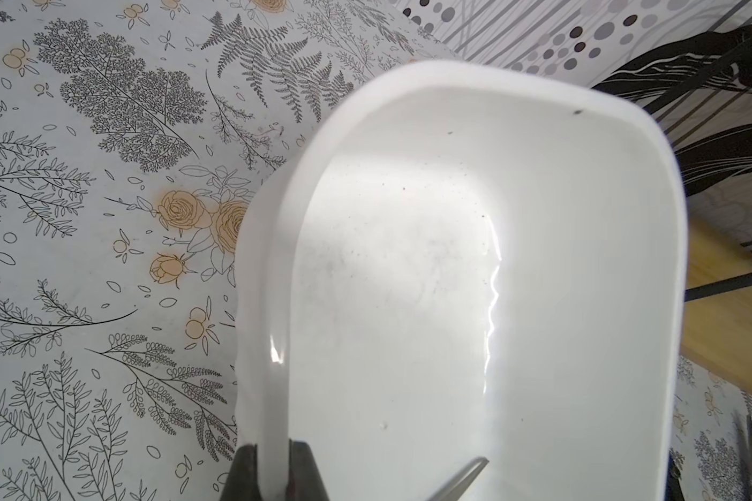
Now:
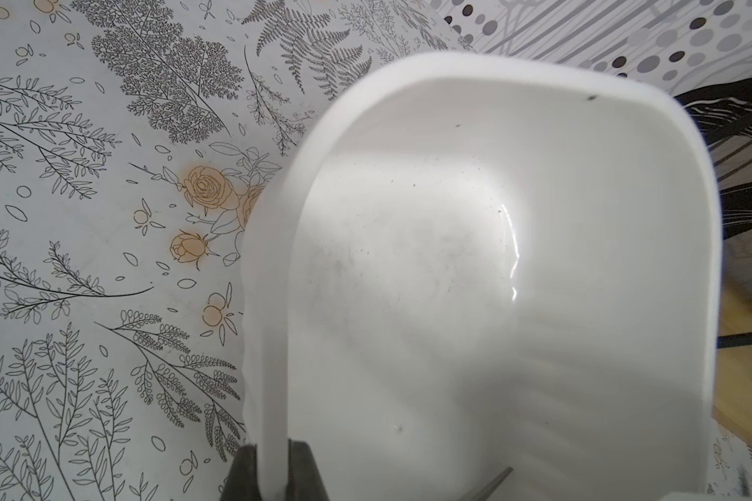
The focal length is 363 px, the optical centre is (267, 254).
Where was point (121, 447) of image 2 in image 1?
[120, 459]
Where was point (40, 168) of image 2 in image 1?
[23, 214]
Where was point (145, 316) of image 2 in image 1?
[131, 337]
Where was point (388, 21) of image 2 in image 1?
[345, 23]
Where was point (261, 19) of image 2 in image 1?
[219, 42]
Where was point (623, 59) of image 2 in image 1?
[579, 29]
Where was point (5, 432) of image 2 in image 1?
[13, 457]
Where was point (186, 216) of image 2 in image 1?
[162, 240]
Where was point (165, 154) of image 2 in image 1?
[137, 184]
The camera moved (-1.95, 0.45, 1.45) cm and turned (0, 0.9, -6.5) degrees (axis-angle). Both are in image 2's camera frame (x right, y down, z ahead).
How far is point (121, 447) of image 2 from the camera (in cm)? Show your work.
Same point in image 1: (120, 459)
Lens distortion: small, but non-square pixels can throw off triangulation
Estimated depth: about 15.3 cm
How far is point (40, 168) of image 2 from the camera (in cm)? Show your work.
Same point in image 1: (23, 214)
Lens distortion: small
Corrected for the turn = (23, 214) rotated by (0, -0.9, 6.5) degrees = (21, 186)
Disparity in x = 21 - 40 = -19 px
Pixels from centre = 21 - 267 = -246 px
Depth = (focal length * move right - pixels from centre * move ahead) / disparity = (363 * (-1.95) - (-246) * 1.45) / (-19) = (-707.85 - (-356.7)) / (-19) = -351.15 / (-19) = 18.5 cm
